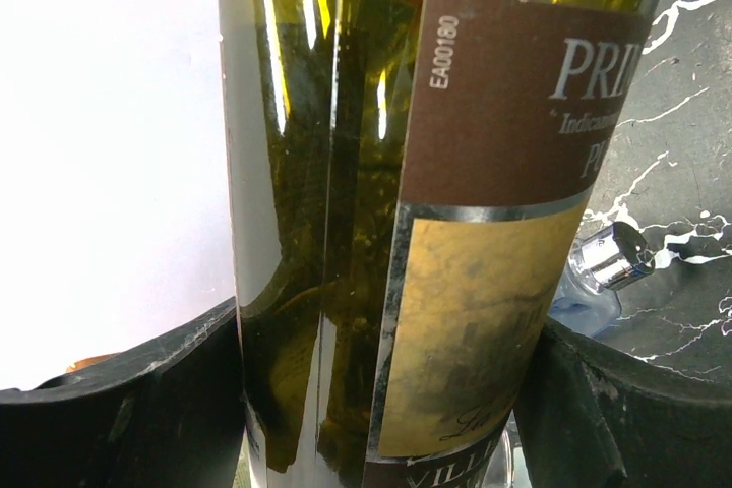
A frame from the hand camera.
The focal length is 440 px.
To slide the label seen at 527,65 away from the centre of the photo, which side of it should I push, right or left?
left

Sorting the image centre and the label seen at 527,65 by x descending, which comes first, the centre or the object?
the object

